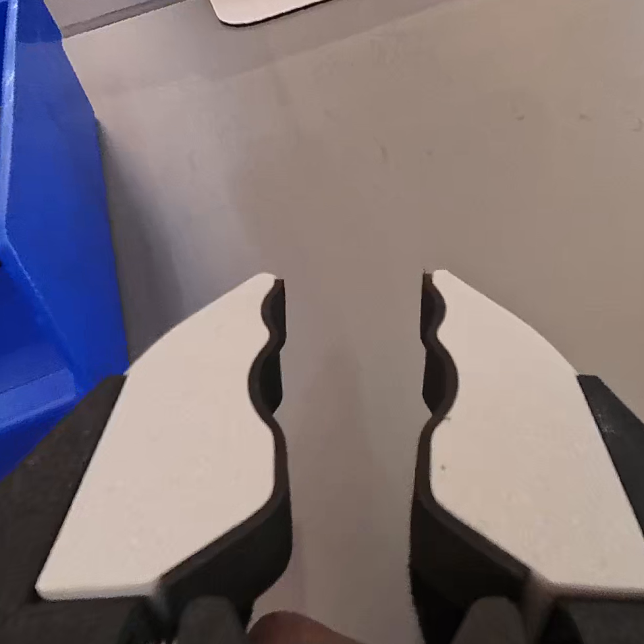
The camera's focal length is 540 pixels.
**Find the depth of the bare grey table located at (x=587, y=231). A rough figure will do.**
23 cm

**From where this photo was taken, how far away is point (x=15, y=498)? A rough figure will do.**
7 cm

**Which is the far one, point (x=132, y=48) or point (x=573, y=372)?**
Point (x=132, y=48)

**From point (x=132, y=48), how far is the bare grey table located at (x=587, y=231)? A rough figure will do.**
39 cm

**Is the separation between point (x=204, y=92) and the camera under 60 cm?**
Yes

**depth from camera for point (x=404, y=441)
A rough figure will do.**
19 cm

